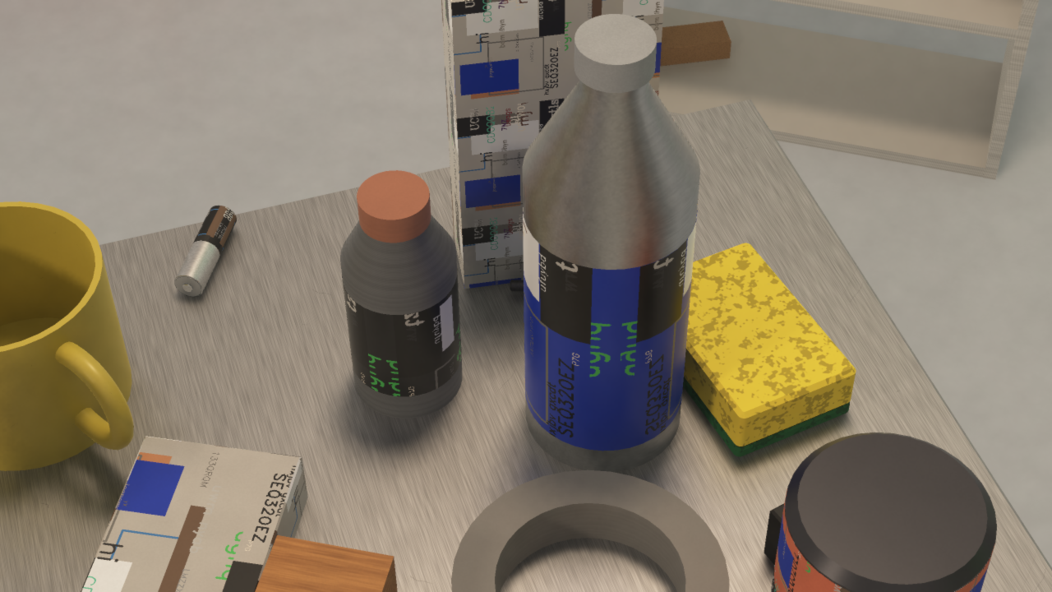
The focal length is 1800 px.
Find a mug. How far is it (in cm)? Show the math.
Position in the image: (64, 353)
Edges: (66, 212), (66, 458)
Size in the image = 458 − 212 = 246 px
True size ≈ 10.8 cm
Distance = focal length × true size / size in the image = 1800 × 10.8 / 246 = 79.0 cm
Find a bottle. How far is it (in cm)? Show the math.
Position in the image: (608, 258)
Edges: (523, 242), (694, 242)
Size in the image = 694 − 523 = 171 px
True size ≈ 6.7 cm
Distance = focal length × true size / size in the image = 1800 × 6.7 / 171 = 70.5 cm
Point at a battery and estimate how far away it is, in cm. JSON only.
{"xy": [205, 251], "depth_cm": 86.2}
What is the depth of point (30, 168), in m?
2.344
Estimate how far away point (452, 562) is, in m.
0.751
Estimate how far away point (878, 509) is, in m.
0.632
